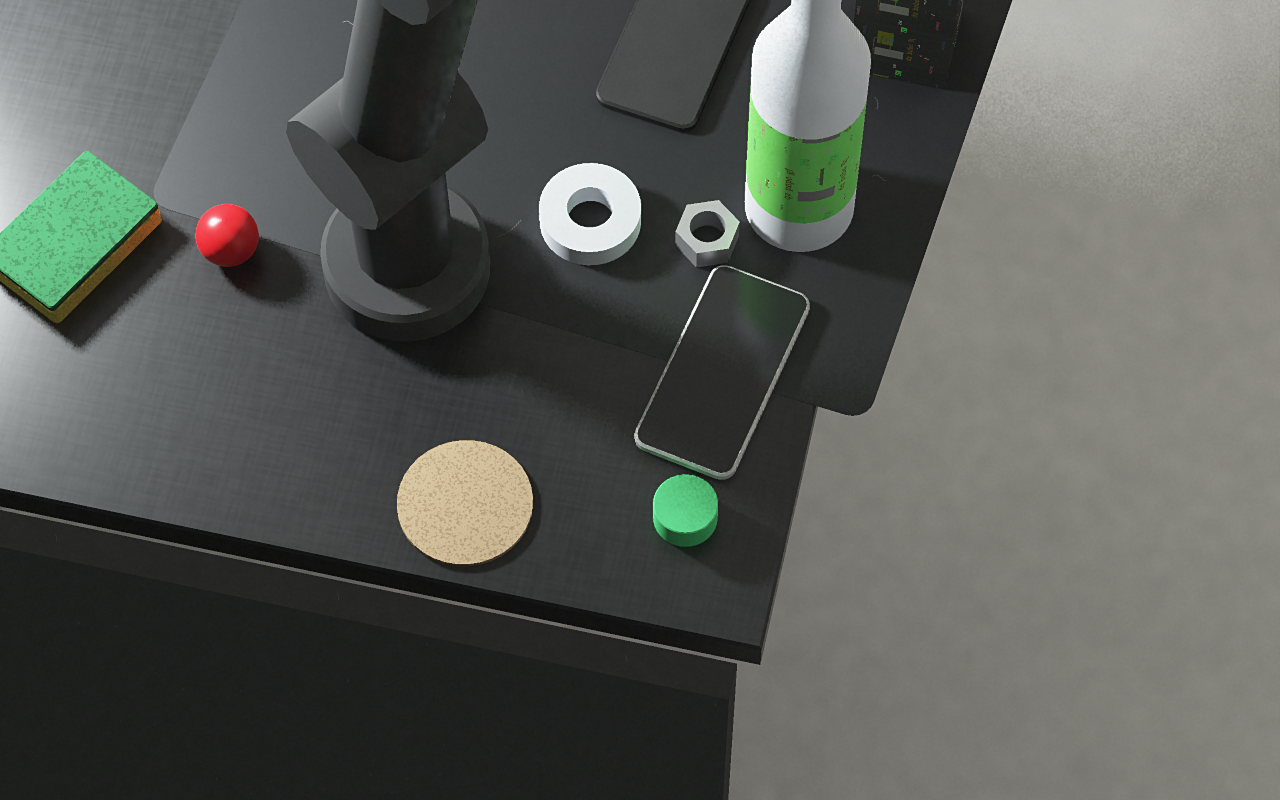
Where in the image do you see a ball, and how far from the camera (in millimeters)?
[227, 235], 2126 millimeters

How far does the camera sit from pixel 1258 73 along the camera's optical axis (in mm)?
3104

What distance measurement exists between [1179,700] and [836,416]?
1.350 feet

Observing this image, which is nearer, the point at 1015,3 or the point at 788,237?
the point at 788,237

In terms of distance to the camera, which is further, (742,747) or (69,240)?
(742,747)

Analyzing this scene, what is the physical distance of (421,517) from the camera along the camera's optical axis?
207.3 centimetres

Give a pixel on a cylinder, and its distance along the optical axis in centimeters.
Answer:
(685, 510), 205.4 centimeters

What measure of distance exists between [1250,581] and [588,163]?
3.171 feet

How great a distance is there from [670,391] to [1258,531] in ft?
3.148

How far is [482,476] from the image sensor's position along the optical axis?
2.086 metres

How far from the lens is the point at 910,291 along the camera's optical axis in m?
2.150

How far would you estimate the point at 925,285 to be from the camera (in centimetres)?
300.1

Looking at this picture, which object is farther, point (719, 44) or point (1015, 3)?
point (1015, 3)

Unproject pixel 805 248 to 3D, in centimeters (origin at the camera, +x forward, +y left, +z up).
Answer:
(216.0, -11.4, 10.4)

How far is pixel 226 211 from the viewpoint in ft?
6.997

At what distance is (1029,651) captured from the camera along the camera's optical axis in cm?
283.5

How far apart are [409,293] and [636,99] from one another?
0.750 ft

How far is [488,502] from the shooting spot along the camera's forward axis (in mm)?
2078

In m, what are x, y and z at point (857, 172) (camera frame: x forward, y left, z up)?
(2.120, -0.147, 0.153)
